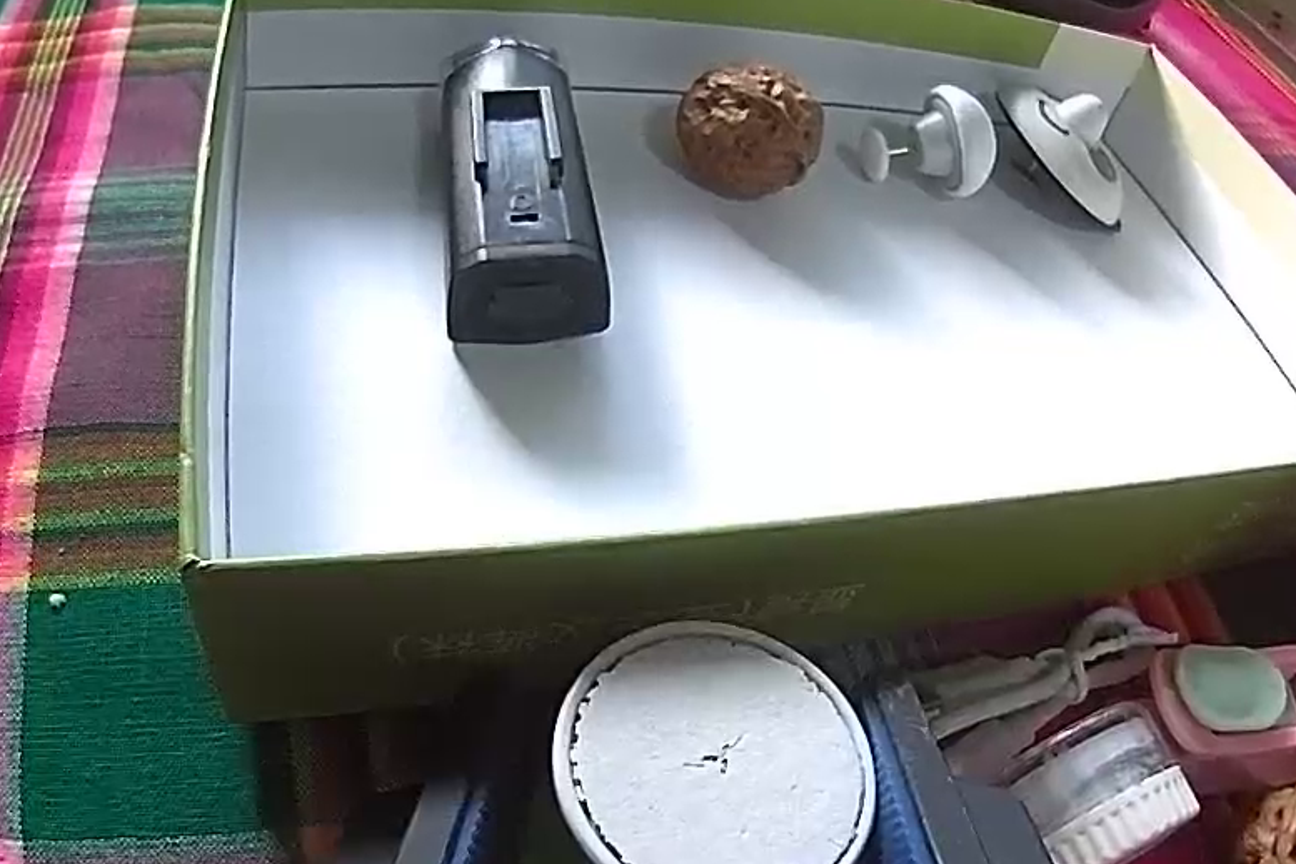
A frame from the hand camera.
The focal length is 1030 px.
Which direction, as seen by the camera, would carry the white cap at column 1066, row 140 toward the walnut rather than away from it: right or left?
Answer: Left.
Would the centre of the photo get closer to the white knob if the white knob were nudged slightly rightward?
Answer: No.
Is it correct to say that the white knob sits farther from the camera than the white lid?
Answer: Yes.
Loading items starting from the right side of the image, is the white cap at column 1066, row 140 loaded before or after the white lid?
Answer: Before.
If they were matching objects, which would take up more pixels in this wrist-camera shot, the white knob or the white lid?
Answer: The white lid.
